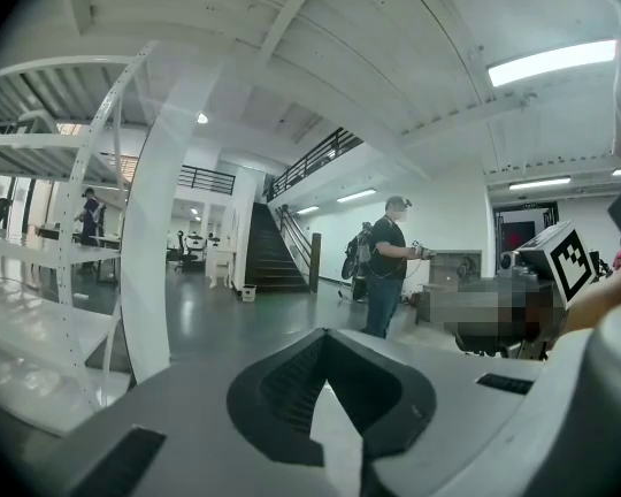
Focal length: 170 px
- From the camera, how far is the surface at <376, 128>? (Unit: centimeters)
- 186.4 centimeters
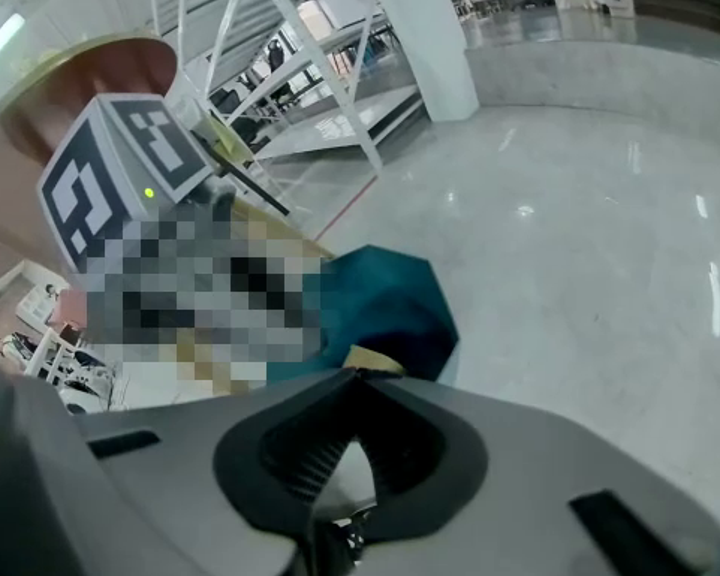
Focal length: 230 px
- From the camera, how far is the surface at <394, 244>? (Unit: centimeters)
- 68.0 centimeters
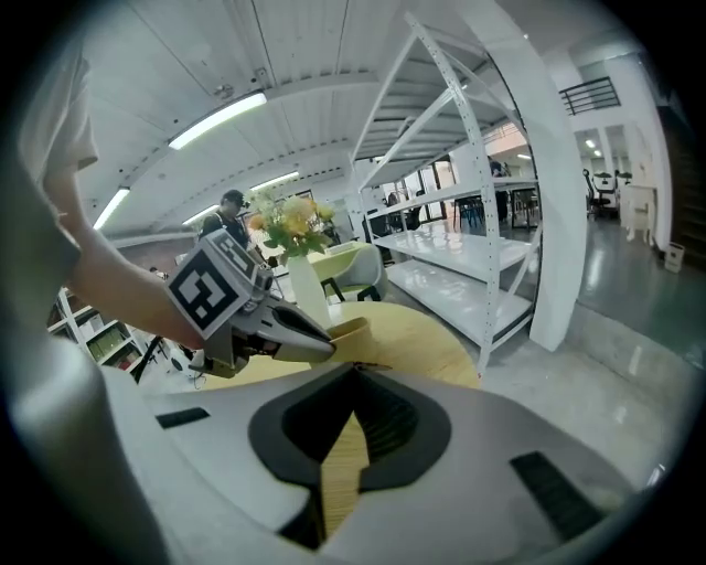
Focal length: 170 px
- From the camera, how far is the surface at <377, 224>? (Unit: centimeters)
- 302.5 centimeters
